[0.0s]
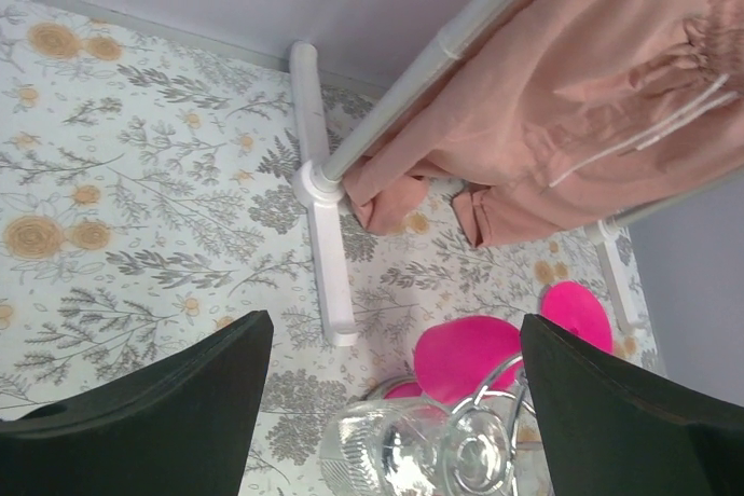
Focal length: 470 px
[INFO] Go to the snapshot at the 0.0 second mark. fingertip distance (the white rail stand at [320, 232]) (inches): 14.7
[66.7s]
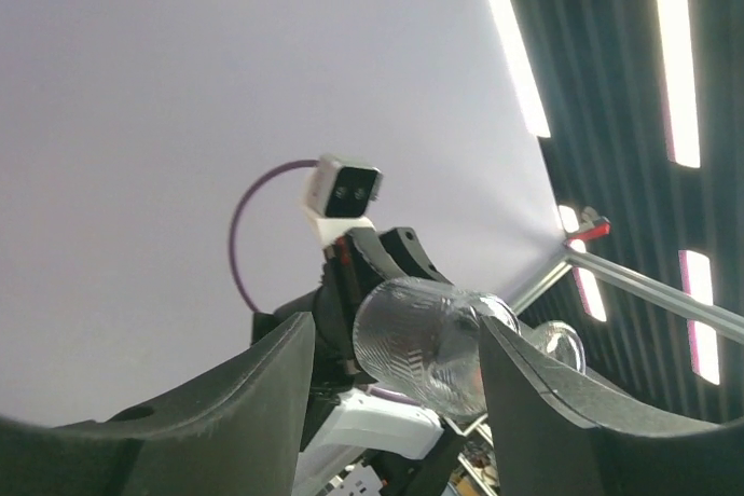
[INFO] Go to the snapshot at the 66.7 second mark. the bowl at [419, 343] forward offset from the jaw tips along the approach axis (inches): 1.8
